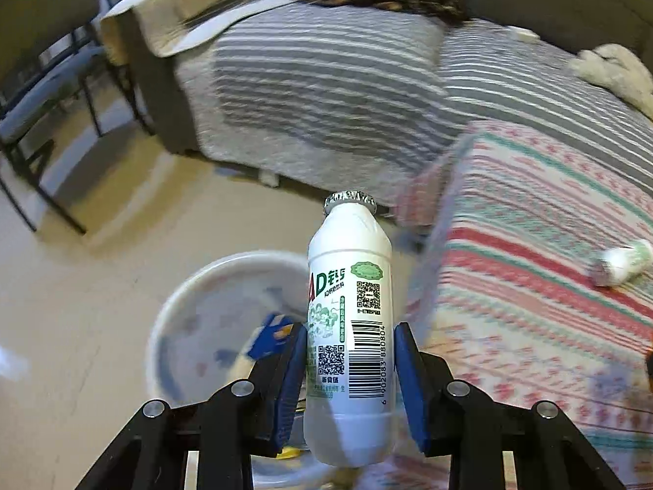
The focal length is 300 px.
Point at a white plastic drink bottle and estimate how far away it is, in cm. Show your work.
Pixel: (350, 311)
Edge pixels: (306, 329), (394, 329)
Size in the image = 394 - 306 = 88 px
Physical size ≈ 3.4 cm
Distance from the camera = focal length · physical size / size in the image = 300 · 3.4 / 88 = 11.6 cm
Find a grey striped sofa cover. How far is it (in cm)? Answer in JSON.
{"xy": [328, 85], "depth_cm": 42.8}
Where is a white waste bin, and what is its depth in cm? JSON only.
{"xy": [206, 325], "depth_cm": 26.8}
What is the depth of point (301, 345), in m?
0.108
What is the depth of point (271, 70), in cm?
43.3
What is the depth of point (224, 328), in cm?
29.4
